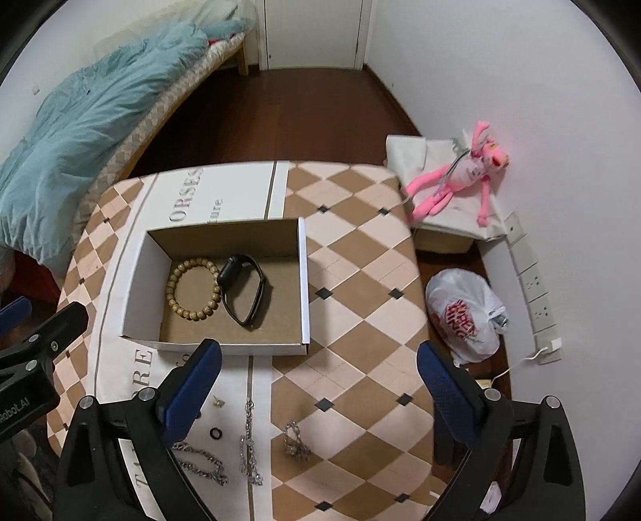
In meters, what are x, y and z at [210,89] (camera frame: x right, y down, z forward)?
(-0.874, -1.475, 1.446)

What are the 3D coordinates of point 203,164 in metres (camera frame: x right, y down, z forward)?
(-0.544, -0.510, 1.005)

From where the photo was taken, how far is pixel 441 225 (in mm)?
640

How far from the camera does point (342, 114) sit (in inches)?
48.84

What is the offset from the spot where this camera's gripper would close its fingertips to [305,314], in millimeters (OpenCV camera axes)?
(-11, -4, 61)

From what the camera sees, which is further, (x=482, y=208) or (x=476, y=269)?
(x=476, y=269)

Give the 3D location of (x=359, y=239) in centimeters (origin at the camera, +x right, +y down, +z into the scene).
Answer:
(5.2, -4.2, 30.8)

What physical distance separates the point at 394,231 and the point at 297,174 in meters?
0.168

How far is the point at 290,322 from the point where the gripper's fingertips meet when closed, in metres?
0.132

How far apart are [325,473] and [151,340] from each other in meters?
0.231

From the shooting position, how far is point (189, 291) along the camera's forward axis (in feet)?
0.867

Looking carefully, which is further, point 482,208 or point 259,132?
point 259,132

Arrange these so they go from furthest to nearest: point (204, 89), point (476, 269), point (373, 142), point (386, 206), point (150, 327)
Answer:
point (204, 89) → point (373, 142) → point (476, 269) → point (386, 206) → point (150, 327)

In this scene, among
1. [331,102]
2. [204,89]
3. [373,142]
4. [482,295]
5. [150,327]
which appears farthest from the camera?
[204,89]

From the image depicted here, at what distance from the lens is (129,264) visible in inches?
11.00

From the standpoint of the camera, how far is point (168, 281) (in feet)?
0.867

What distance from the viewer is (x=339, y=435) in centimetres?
20.7

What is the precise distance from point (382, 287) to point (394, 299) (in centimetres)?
1.9

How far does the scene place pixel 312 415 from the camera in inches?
8.51

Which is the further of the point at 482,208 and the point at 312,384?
the point at 482,208

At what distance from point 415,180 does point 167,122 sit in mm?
1607

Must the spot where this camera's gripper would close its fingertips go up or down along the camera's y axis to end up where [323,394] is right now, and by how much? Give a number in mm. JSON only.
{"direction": "down", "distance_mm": 85}

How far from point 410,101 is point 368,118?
0.917 ft

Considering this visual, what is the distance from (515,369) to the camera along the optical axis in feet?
1.747

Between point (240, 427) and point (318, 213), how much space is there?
10.87 inches

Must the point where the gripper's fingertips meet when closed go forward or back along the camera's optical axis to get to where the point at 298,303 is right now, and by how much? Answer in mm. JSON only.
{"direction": "forward", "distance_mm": 137}

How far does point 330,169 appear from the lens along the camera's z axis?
14.38 inches
